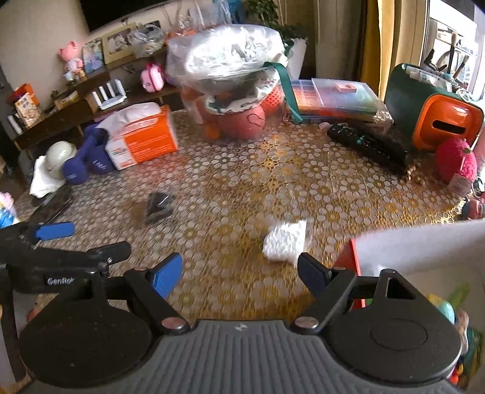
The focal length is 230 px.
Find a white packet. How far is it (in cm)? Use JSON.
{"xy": [284, 244], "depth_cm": 25.3}
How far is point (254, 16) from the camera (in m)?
1.185
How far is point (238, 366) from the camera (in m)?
0.041
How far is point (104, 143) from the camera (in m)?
0.386
